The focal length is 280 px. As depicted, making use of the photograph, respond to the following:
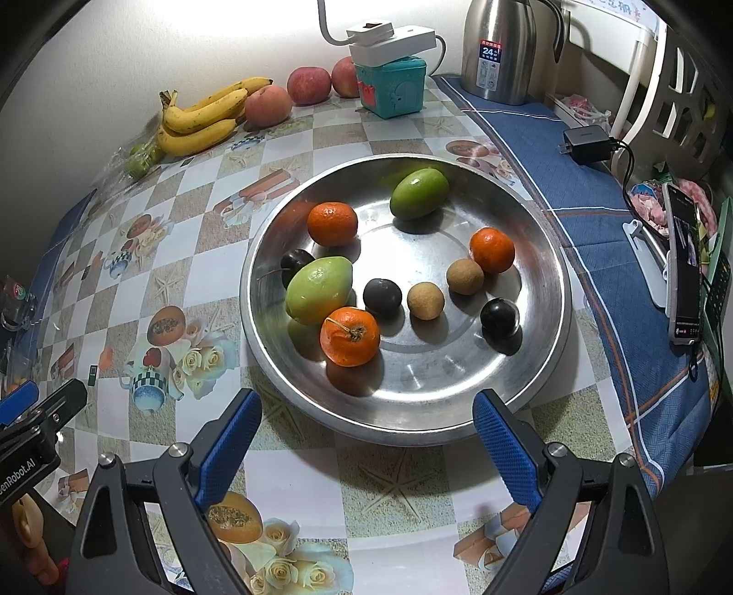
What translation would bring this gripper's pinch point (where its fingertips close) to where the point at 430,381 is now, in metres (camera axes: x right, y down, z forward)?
(0.042, 0.008, 0.049)

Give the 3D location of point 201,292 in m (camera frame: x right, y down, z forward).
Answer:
(-0.150, -0.021, 0.227)

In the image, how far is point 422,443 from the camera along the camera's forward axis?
134mm

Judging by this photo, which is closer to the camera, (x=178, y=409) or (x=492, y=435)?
(x=492, y=435)

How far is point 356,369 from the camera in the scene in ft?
0.608

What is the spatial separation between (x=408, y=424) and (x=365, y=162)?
21.6cm

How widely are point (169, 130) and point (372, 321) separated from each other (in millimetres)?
497

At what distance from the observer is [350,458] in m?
0.161

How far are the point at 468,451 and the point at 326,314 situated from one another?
0.128 m

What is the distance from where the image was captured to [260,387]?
0.187 m

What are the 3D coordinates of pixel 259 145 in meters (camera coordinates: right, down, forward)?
(-0.145, -0.233, 0.317)

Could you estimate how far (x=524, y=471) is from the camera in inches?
2.44

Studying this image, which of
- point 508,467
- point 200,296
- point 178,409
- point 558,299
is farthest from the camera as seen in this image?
point 200,296

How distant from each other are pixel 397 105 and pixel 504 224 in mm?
235

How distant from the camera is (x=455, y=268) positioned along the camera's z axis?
189 millimetres

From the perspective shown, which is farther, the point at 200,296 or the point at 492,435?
the point at 200,296

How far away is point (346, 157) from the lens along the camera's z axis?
27.9 cm

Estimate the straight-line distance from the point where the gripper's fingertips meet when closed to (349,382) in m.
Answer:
0.054

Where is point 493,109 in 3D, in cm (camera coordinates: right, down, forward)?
(20.7, -33.3, 32.8)

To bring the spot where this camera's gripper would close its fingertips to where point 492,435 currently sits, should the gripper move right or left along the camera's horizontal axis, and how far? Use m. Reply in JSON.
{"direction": "right", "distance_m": 0.045}

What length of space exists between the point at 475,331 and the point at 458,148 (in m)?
0.228

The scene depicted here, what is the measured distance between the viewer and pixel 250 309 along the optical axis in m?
0.177

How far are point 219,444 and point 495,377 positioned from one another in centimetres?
16.4

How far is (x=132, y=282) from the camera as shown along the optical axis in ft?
0.814

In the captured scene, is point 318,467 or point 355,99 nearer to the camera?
point 318,467

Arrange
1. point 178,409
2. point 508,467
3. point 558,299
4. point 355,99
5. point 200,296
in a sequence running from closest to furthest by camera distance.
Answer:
point 508,467 < point 558,299 < point 178,409 < point 200,296 < point 355,99

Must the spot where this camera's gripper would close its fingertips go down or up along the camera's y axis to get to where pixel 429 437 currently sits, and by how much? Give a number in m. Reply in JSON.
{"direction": "down", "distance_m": 0.028}
